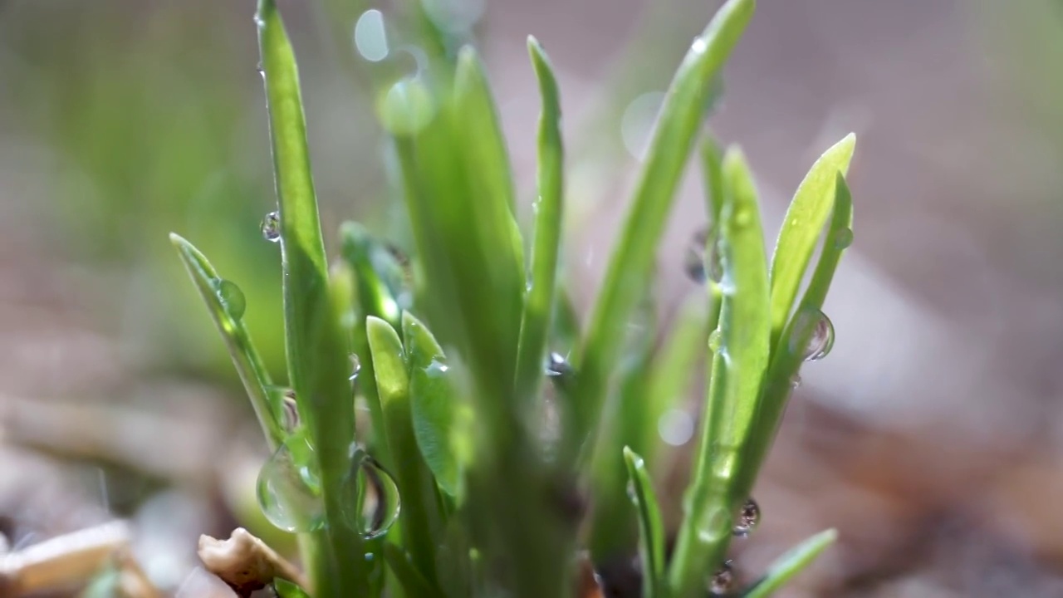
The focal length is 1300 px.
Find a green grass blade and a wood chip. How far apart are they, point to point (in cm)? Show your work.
Green grass blade: at (542, 229), depth ≈ 8.9 cm
Wood chip: at (246, 562), depth ≈ 9.5 cm
Gap in the image plane ≈ 3.2 cm
Depth gap = 9.5 − 8.9 = 0.6 cm
Distance = √(gap in the image plane² + depth gap²) = √(3.2² + 0.6²) = 3.3 cm
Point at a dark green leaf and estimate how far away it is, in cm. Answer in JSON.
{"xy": [236, 341], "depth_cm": 9.4}
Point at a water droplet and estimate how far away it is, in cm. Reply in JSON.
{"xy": [291, 488], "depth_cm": 9.2}
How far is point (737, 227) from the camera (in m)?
0.083
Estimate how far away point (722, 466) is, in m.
0.092
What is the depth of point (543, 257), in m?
0.088
